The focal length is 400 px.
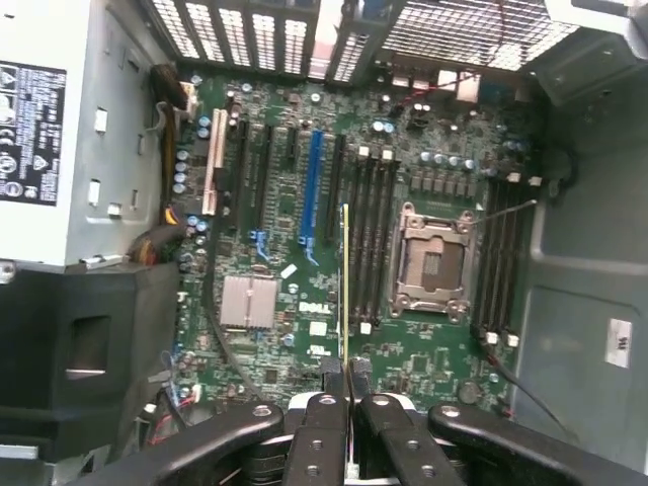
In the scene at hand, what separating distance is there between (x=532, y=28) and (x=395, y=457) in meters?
0.280

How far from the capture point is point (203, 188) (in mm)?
335

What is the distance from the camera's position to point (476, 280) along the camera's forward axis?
0.363 m

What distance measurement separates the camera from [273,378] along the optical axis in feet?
1.141

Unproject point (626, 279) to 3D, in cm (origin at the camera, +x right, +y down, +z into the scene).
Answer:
(20.3, 2.1, 26.3)

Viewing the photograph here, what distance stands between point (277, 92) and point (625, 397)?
33.6cm

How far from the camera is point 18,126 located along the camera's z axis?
184 millimetres

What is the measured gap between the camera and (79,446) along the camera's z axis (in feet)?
0.692

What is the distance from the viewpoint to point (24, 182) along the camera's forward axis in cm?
18.6

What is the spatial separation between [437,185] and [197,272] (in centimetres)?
22.1

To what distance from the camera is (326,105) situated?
1.124 ft

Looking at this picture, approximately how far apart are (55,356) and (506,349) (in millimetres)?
352

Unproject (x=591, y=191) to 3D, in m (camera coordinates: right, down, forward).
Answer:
(0.208, -0.043, 0.306)

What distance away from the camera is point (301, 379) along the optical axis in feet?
1.151

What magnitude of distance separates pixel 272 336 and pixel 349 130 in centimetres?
19.1

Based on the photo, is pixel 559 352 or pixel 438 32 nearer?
pixel 438 32

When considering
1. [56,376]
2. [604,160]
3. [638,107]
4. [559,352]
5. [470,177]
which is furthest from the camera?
[470,177]

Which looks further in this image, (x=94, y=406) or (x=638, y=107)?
(x=638, y=107)

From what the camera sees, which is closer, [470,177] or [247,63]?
[247,63]

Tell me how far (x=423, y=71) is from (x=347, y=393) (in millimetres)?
294

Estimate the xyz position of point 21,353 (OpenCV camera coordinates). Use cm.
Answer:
(-14.4, 5.1, 18.8)

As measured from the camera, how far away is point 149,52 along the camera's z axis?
267mm

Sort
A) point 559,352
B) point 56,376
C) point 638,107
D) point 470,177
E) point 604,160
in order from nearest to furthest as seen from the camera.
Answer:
point 56,376
point 638,107
point 604,160
point 559,352
point 470,177
